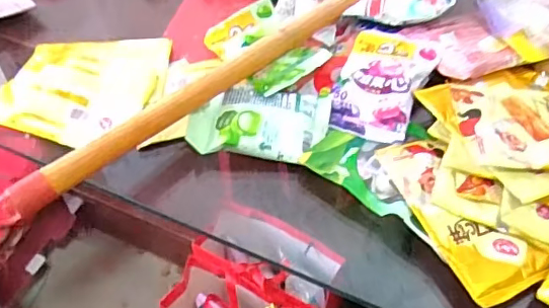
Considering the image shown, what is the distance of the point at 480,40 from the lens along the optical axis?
57.7 cm

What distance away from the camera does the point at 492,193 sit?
0.47 m

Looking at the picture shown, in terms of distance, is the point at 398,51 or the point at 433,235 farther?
the point at 398,51

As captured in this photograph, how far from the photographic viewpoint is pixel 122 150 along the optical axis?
1.556 ft

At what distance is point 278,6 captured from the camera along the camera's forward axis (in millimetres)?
648

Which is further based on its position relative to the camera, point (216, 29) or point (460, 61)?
point (216, 29)

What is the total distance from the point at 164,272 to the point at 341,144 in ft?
1.74

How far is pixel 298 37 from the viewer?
598 mm

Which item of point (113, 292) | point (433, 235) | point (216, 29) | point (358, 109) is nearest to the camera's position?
point (433, 235)

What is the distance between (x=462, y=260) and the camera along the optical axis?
43.0cm

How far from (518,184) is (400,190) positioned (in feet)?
0.31

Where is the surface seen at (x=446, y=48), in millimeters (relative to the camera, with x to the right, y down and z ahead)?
(172, -106, 567)

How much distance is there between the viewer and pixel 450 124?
1.652 ft

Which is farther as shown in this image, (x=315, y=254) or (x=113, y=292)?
(x=113, y=292)

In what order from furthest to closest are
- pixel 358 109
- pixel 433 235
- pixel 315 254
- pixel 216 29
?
pixel 315 254
pixel 216 29
pixel 358 109
pixel 433 235

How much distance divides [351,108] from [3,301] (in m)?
0.65

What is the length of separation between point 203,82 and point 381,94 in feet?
0.56

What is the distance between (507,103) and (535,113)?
0.03m

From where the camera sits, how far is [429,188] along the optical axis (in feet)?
1.55

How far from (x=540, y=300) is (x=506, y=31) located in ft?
0.93

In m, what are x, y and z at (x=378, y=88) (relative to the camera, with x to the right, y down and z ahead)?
(0.101, -0.063, 0.548)

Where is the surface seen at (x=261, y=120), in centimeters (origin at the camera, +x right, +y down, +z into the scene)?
(-1.2, -3.2, 52.7)

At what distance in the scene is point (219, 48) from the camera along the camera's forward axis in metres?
0.61
